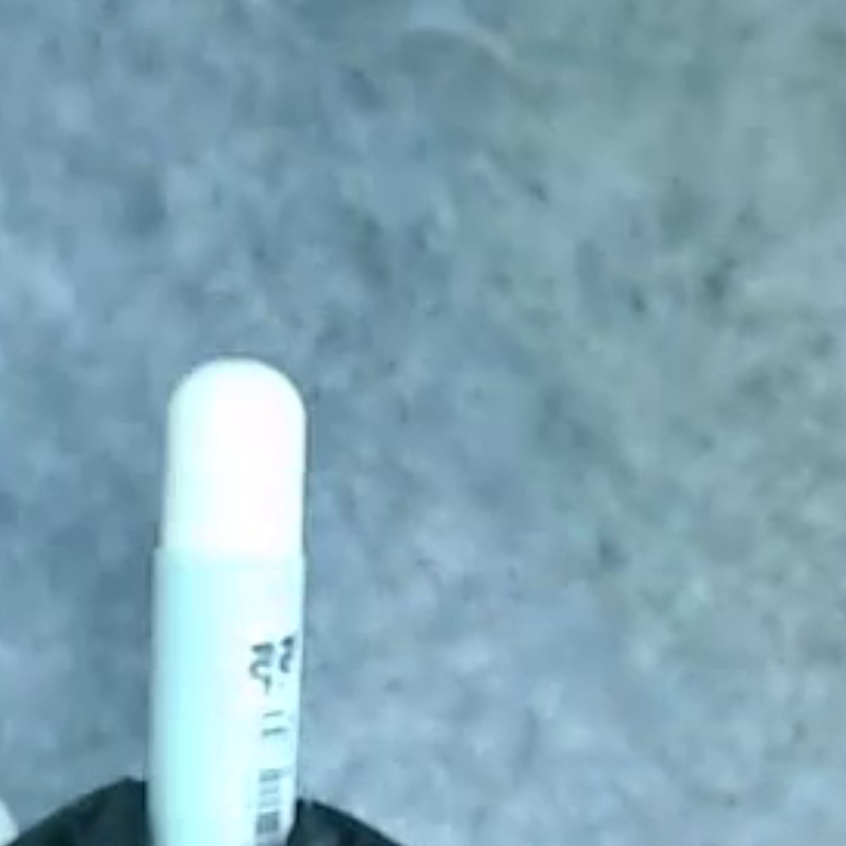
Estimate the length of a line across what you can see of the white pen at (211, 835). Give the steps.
True span ≈ 1.2 cm
Opposite edges: (152, 833), (284, 838)
Span in pixels = √((284 - 152)² + (838 - 833)²) = 132 px
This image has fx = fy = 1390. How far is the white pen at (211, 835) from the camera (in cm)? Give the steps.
Depth = focal length · true span / span in pixels = 1390 · 1.2 / 132 = 12.6 cm
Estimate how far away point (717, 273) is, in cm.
13.1
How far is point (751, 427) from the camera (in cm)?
13.6
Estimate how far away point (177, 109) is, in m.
0.125
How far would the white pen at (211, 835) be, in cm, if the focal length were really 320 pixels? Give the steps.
Depth = focal length · true span / span in pixels = 320 · 1.2 / 132 = 2.9 cm
